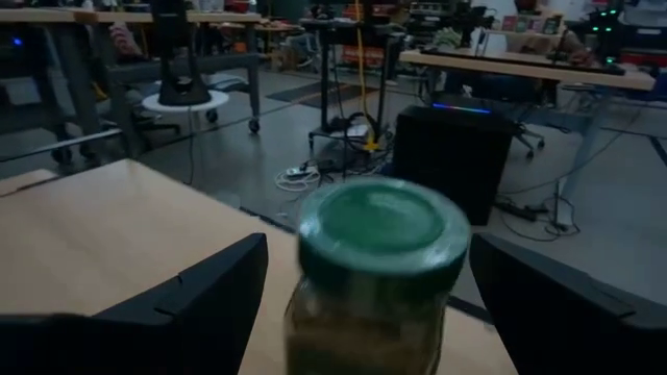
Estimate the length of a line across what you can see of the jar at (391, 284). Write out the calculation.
Real size: about 3.5 cm
Opposite edges: (301, 270), (448, 293)
Apparent size = sqrt((448 - 301)^2 + (293 - 270)^2) = 149 px
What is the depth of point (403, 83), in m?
4.22
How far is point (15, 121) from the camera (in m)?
2.06
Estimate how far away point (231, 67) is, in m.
2.74
